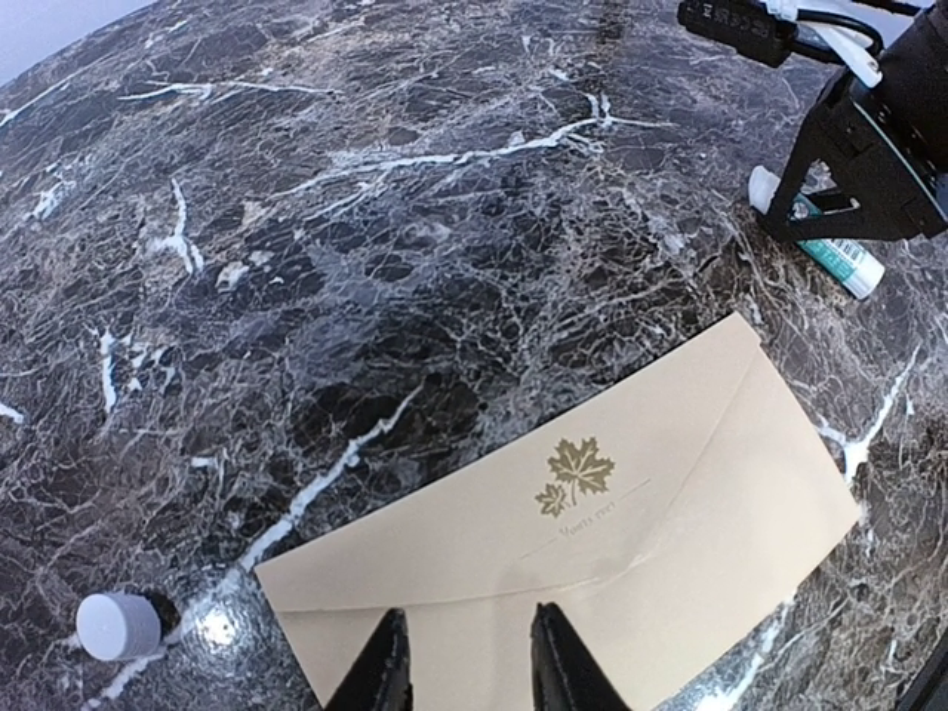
Name the side of the white cap at column 116, row 622 where the envelope isn't, right or left. Format: JSON Answer: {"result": "left"}
If image x increased to the left instead, would the x of the envelope minus the x of the white cap at column 116, row 622 be positive or negative? Format: JSON Answer: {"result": "negative"}
